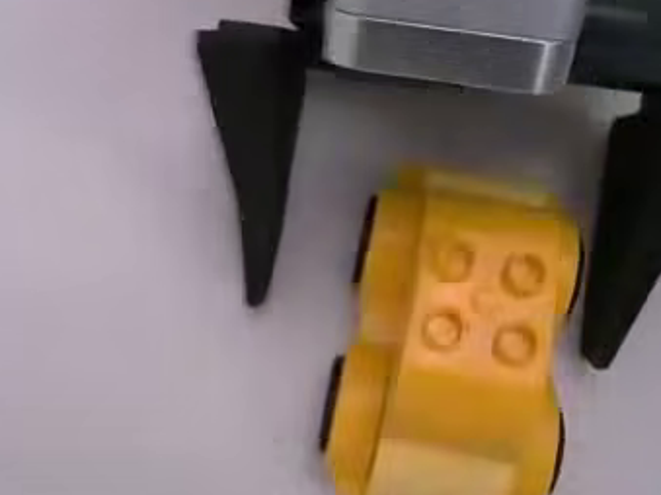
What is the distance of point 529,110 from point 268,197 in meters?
0.100

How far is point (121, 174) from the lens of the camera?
0.802ft

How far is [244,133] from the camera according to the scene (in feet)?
0.656

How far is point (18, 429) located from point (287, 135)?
0.382 ft

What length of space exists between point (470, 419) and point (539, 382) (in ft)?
0.061

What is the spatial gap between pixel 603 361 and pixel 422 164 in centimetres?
8.1

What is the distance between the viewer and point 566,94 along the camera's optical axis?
0.256m

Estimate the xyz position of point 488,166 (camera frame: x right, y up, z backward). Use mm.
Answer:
(50, 26, -247)

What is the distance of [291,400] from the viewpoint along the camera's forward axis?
224 millimetres

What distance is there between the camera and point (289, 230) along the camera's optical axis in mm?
239

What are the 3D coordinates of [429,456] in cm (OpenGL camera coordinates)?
(2.4, -5.2, -19.0)

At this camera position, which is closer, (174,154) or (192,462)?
(192,462)

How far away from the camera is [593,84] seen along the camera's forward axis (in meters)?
0.185

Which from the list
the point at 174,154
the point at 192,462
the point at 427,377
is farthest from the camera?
the point at 174,154

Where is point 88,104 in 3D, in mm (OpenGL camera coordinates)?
(-82, 48, -252)

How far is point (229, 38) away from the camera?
0.191 m

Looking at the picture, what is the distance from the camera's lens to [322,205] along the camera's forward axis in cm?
24.2

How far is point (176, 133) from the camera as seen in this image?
0.249 meters

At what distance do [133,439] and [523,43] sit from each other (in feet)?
0.500

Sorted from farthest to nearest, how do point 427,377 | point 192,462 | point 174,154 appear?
point 174,154, point 192,462, point 427,377

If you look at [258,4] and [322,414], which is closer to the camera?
[322,414]

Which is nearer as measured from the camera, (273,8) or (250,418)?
(250,418)

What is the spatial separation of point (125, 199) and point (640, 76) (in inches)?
6.03
